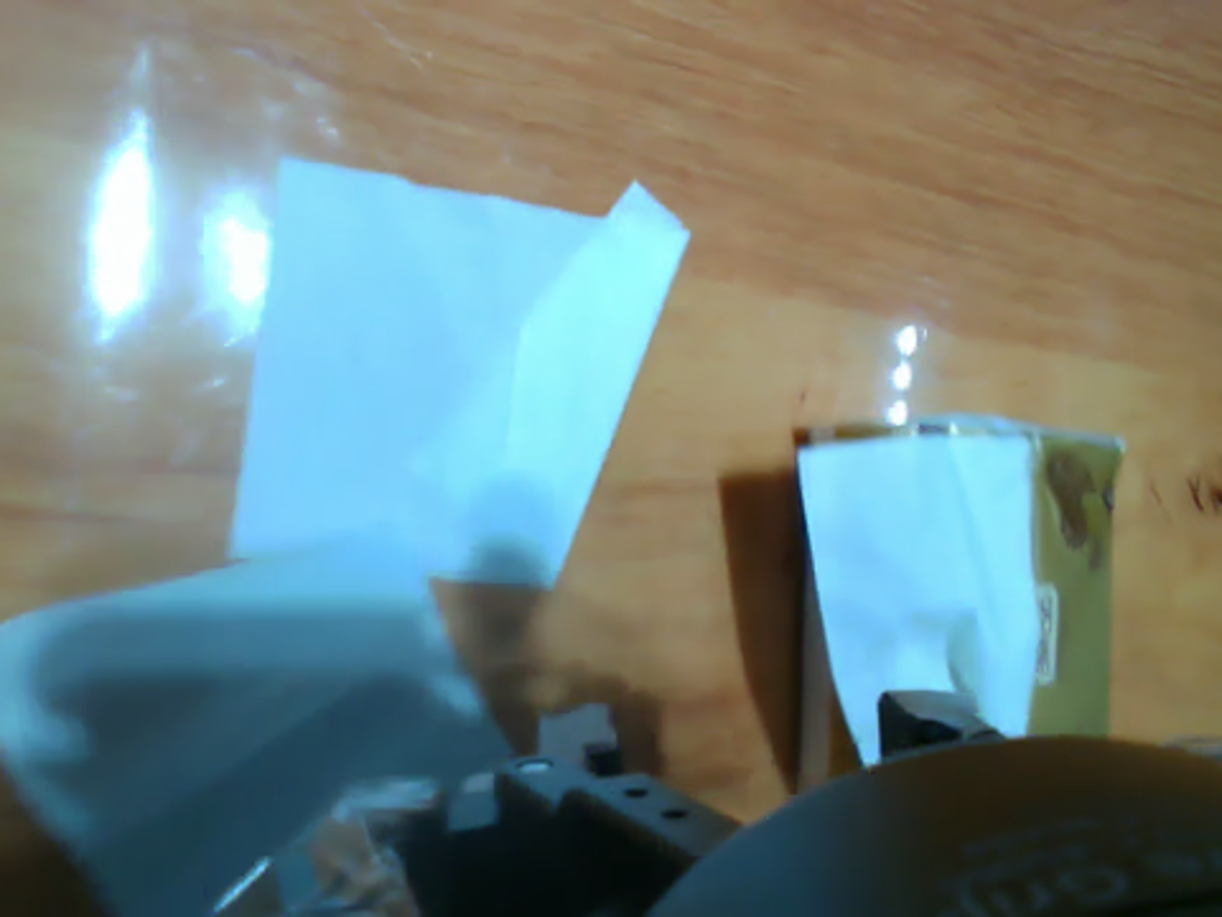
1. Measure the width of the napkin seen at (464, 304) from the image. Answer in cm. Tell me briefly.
11.5 cm, roughly.
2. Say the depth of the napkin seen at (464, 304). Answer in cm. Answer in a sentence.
The camera is 35.3 cm from the napkin seen at (464, 304).
